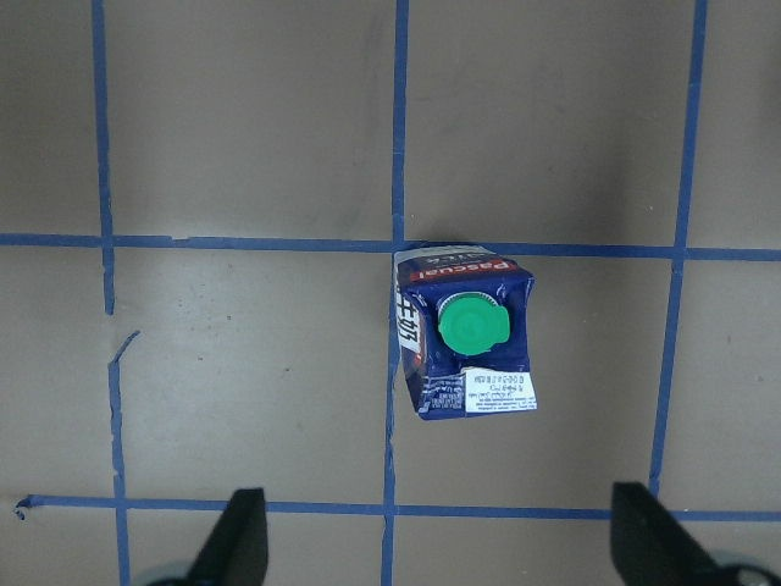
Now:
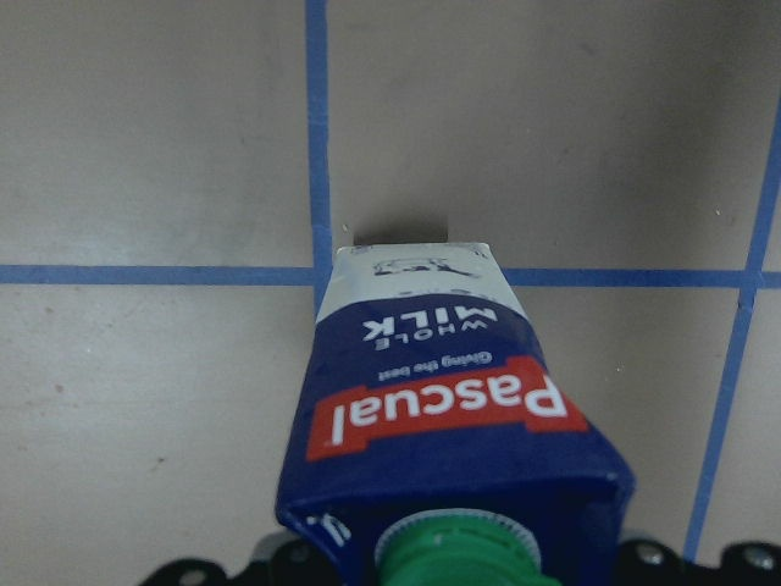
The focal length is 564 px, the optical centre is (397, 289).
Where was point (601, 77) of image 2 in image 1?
[568, 125]
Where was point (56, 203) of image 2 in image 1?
[243, 199]
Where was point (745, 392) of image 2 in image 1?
[684, 335]
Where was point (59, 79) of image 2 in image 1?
[253, 128]
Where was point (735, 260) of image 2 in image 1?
[666, 240]
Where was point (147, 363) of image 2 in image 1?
[285, 302]
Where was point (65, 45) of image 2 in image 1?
[258, 109]
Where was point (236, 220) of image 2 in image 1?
[347, 211]
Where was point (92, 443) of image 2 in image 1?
[245, 357]
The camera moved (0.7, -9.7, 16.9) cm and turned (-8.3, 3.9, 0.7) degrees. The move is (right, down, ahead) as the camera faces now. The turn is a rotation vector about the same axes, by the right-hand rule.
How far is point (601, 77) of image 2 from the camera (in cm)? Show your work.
In image 1: (568, 125)
Lens distortion: small
Corrected for the turn = (568, 125) rotated by (8.3, -3.9, -0.7) degrees = (532, 34)
Parallax in x = 532 − 601 = -69 px
Pixels from centre = 532 − 397 = 135 px
Depth = (focal length × move right − pixels from centre × move ahead) ÷ parallax = (564 × 0.7 − 135 × 16.9) ÷ (-69) = (394.8 − 2281.5) ÷ (-69) = -1886.7 ÷ (-69) = 27.3 cm
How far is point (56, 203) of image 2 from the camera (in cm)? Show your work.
In image 1: (243, 199)
Lens distortion: small
Corrected for the turn = (243, 199) rotated by (8.3, -3.9, -0.7) degrees = (193, 112)
Parallax in x = 193 − 56 = 137 px
Pixels from centre = 193 − 397 = -204 px
Depth = (focal length × move right − pixels from centre × move ahead) ÷ parallax = (564 × 0.7 − (-204) × 16.9) ÷ 137 = (394.8 − (-3447.6)) ÷ 137 = 3842.4 ÷ 137 = 28.0 cm
